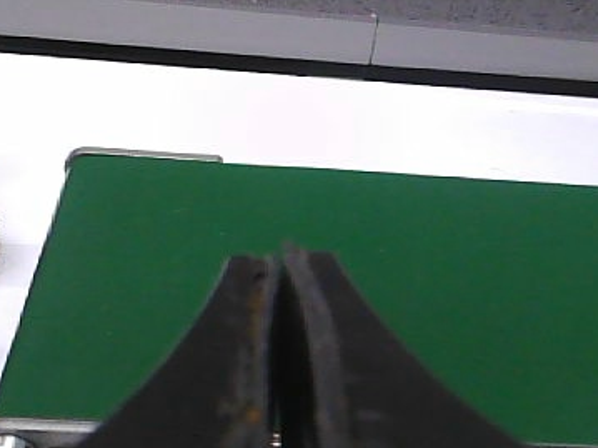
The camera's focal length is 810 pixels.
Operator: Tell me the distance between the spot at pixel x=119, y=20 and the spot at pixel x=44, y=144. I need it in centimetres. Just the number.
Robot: 11.5
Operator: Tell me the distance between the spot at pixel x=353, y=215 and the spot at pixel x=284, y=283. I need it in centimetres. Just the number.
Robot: 28.9
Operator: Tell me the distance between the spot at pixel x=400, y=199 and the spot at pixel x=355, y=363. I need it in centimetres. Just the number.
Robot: 33.2
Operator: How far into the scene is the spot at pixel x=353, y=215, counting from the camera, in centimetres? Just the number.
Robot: 40.6
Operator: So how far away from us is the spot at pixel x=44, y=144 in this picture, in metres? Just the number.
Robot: 0.523
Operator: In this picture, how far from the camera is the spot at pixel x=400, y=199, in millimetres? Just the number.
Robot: 416
